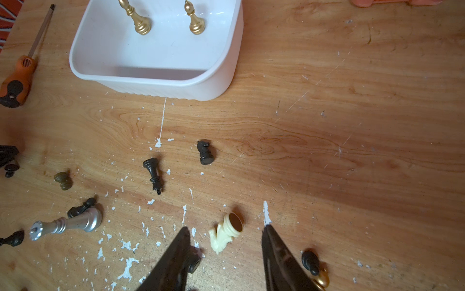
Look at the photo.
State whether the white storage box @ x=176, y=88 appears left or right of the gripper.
Left
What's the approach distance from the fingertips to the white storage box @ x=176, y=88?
About 12.9 cm
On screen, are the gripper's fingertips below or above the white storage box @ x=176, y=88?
Below
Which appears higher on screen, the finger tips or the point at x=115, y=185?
The point at x=115, y=185
